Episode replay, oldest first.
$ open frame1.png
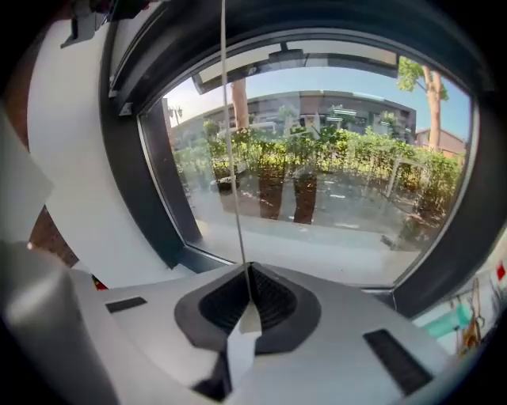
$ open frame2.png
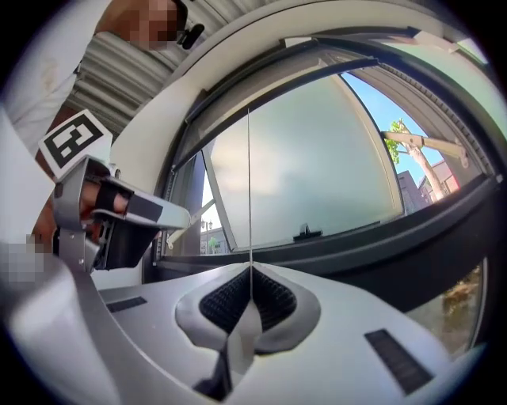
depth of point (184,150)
approximately 52.2 cm
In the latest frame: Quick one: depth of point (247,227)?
approximately 59.1 cm
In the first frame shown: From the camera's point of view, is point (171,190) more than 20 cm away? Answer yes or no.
yes
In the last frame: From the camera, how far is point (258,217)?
approximately 55.8 cm
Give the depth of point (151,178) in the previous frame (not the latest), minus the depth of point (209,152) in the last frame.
-31.6 cm
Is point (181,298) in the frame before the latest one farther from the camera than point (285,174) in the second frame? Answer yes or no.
no
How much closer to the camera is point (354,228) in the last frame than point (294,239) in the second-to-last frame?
24.6 cm
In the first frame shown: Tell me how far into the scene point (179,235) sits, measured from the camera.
approximately 47.7 cm
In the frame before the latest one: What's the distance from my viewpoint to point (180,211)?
approximately 46.8 cm
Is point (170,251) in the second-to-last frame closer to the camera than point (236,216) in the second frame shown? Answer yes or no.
yes
